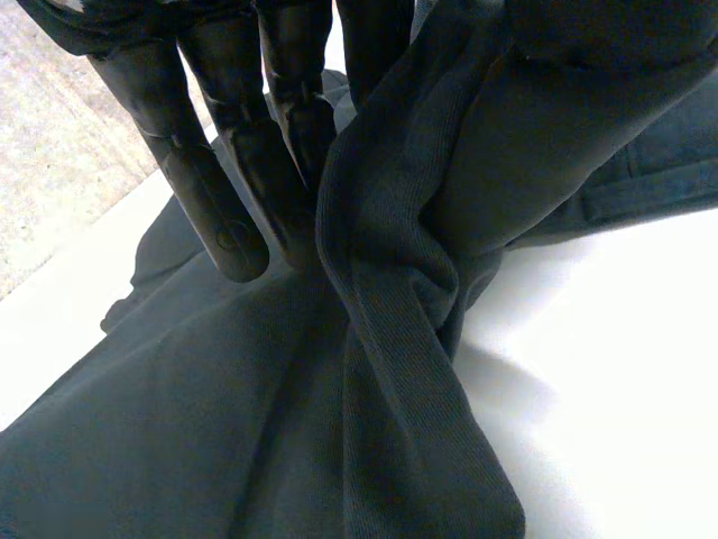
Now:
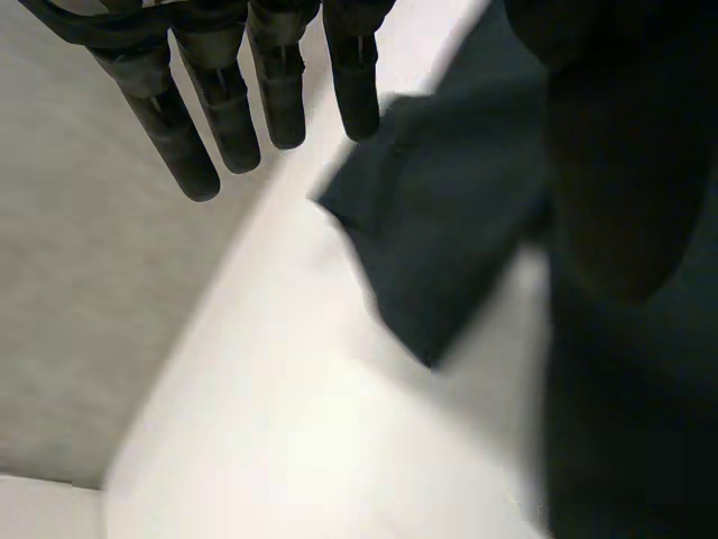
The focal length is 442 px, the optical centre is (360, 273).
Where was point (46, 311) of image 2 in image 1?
out of view
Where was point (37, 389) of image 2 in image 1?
out of view
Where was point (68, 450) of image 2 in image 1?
out of view
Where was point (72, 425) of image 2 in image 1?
out of view
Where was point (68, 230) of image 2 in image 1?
out of view
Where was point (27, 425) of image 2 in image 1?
out of view
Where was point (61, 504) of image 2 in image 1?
out of view
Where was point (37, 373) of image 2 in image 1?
out of view
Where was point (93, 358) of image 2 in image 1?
out of view
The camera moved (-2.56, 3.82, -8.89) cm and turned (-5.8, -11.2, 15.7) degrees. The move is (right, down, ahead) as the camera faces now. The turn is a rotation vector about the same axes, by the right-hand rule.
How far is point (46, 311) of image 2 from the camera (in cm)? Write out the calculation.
In image 1: out of view, so can't triangulate
Depth ≈ 64.0 cm
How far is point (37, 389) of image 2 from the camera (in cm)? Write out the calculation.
In image 1: out of view, so can't triangulate
Depth ≈ 65.0 cm
